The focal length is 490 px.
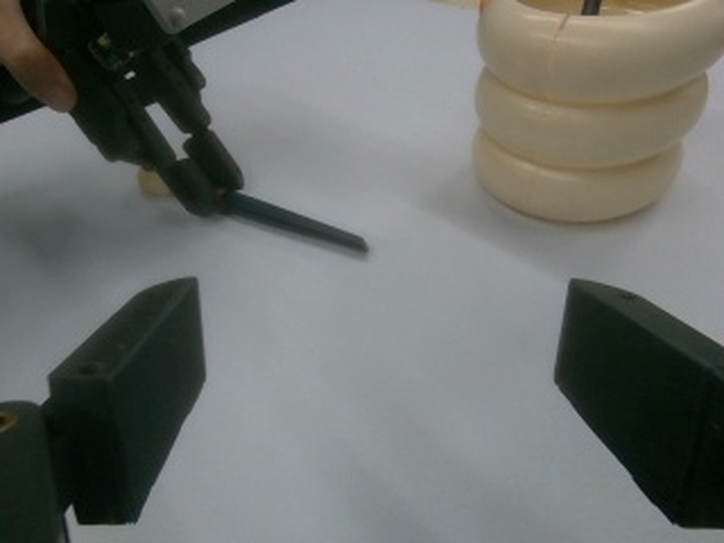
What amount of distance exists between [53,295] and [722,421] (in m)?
0.29

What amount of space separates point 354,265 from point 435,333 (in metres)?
0.06

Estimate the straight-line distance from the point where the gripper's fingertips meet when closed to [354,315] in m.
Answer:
0.12

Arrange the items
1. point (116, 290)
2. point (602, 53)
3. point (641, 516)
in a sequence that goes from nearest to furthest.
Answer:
point (641, 516)
point (602, 53)
point (116, 290)

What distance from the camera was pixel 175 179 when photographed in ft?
0.89

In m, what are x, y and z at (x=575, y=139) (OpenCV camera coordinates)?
(0.093, -0.057, 0.218)

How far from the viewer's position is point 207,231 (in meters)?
0.29

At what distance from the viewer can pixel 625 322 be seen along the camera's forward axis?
0.08 metres

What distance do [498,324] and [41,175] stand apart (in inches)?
13.45

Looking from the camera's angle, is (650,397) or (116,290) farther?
(116,290)

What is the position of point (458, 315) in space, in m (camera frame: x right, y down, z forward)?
(0.043, 0.020, 0.225)

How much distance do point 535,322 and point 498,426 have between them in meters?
0.05

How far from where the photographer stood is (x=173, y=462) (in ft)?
0.61

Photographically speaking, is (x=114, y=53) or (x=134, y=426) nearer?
(x=134, y=426)

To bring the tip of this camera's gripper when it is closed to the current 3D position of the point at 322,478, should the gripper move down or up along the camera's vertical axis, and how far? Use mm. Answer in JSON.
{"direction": "down", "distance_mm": 67}

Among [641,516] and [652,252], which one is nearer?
[641,516]

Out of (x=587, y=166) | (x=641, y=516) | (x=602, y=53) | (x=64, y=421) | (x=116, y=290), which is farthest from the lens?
(x=116, y=290)

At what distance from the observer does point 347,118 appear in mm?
362

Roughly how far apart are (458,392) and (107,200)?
261mm

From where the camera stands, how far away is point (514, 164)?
0.25m

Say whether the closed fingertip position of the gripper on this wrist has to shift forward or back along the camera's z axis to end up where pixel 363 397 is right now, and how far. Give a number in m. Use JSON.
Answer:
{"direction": "forward", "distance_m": 0.088}

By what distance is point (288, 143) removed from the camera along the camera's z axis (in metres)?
0.35

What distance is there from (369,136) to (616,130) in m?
0.17

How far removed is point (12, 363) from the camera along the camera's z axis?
230 millimetres

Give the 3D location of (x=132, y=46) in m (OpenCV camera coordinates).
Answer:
(-0.110, -0.108, 0.228)

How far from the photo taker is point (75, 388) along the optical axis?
6.1 cm

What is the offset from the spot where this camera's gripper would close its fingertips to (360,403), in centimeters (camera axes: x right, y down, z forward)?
(-0.3, 4.5, 8.6)
